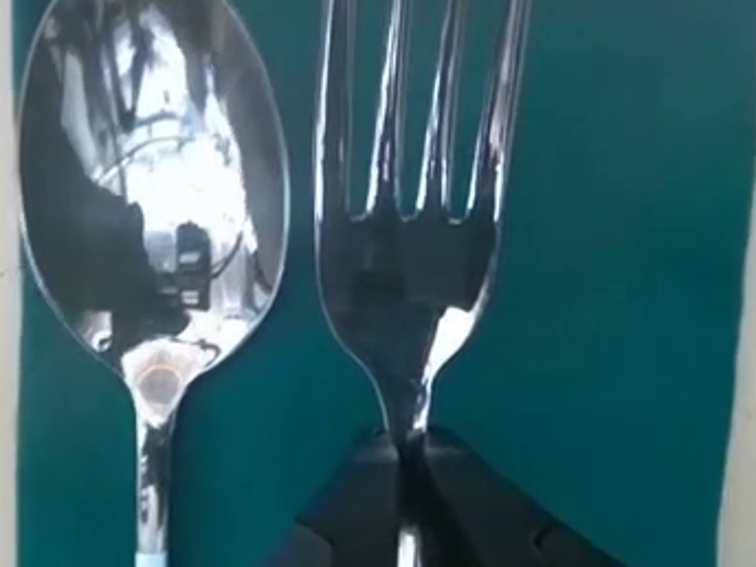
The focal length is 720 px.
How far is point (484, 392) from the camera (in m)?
0.13
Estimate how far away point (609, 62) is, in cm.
12.1
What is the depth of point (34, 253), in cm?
11.8
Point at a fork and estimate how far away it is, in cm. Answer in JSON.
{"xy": [405, 256], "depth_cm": 11.6}
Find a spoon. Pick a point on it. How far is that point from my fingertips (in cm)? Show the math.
Where the fingertips would meet: at (408, 466), depth ~ 10.9 cm
Spoon: at (152, 150), depth ~ 11.5 cm
Forward = object depth - fingertip depth = 11.5 - 10.9 = 0.6 cm
Right of the fingertips ~ -4.1 cm
Down from the fingertips ~ -5.0 cm
Distance = sqrt(forward**2 + right**2 + down**2) = sqrt(0.6**2 + (-4.1)**2 + (-5.0)**2) = 6.5 cm
